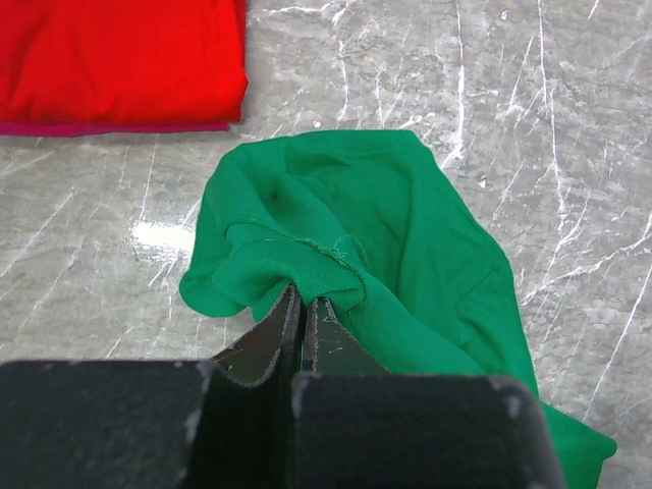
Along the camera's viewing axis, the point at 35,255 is 325 mm out.
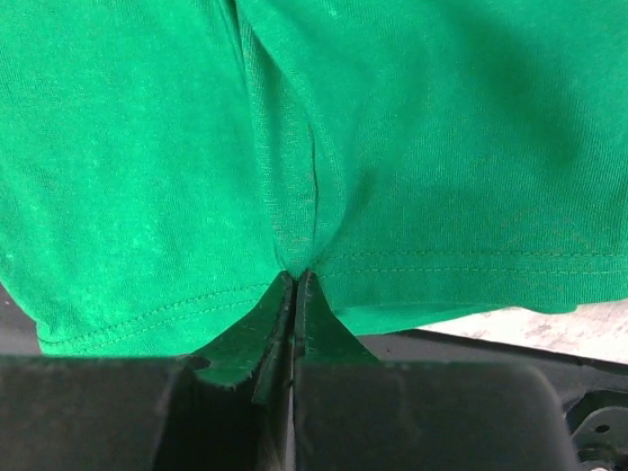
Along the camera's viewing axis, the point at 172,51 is 131 mm out.
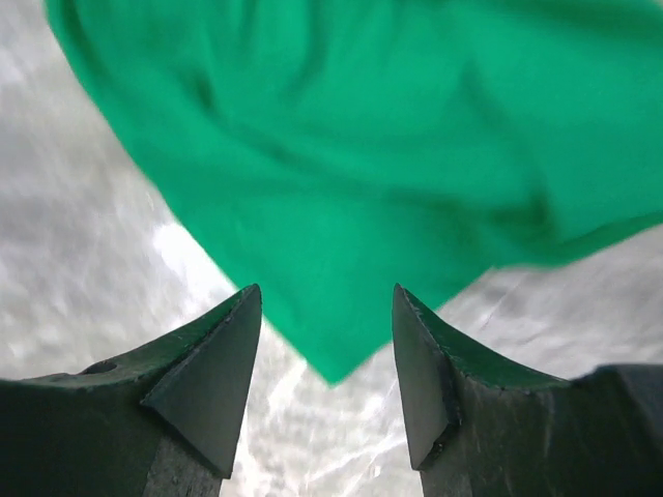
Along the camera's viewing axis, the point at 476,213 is 229 mm out.
